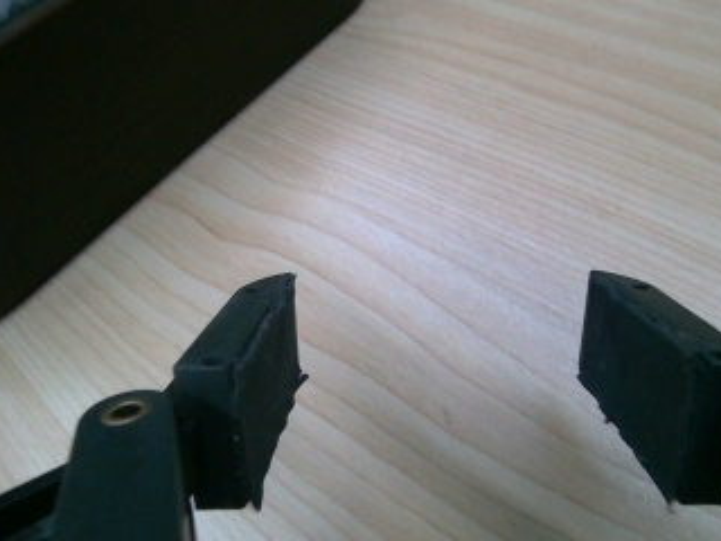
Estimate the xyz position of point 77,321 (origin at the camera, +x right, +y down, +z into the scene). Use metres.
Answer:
(-0.089, 0.016, 0.162)

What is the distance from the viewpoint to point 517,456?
113 mm

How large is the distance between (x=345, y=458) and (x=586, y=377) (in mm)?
61

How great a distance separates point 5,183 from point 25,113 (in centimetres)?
2.1

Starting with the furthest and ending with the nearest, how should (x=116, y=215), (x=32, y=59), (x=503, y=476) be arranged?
(x=116, y=215) > (x=32, y=59) > (x=503, y=476)

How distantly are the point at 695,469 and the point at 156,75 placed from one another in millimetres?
178

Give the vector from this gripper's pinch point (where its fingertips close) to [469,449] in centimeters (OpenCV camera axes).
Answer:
(0.9, 3.7, 0.5)

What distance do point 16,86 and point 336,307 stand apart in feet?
0.344

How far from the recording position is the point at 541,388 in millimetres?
120

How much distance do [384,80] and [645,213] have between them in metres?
0.109

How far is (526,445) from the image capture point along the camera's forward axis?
0.114 meters

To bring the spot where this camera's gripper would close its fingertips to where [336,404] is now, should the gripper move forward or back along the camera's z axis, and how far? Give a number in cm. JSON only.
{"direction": "forward", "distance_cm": 1.8}

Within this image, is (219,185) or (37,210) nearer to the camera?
(37,210)

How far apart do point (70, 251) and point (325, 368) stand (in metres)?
0.102

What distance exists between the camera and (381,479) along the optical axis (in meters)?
0.118

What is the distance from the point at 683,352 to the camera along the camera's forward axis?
0.065 meters

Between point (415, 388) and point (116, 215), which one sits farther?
point (116, 215)

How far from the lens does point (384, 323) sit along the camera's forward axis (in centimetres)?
13.8

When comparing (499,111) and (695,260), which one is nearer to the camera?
(695,260)

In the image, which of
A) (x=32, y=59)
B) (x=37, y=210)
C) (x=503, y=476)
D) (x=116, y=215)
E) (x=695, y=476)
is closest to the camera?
(x=695, y=476)

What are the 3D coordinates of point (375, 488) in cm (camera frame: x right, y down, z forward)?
(0.4, 5.2, 11.7)

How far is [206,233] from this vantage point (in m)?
0.170

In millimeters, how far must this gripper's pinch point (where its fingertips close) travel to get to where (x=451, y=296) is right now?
28

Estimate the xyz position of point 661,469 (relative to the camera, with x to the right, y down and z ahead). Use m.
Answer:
(0.046, 0.030, 0.070)

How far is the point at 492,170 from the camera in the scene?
0.158 meters

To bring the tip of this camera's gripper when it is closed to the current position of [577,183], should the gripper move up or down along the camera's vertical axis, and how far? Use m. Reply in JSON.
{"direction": "up", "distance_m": 0.034}

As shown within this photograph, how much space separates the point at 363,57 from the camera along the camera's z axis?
201 millimetres
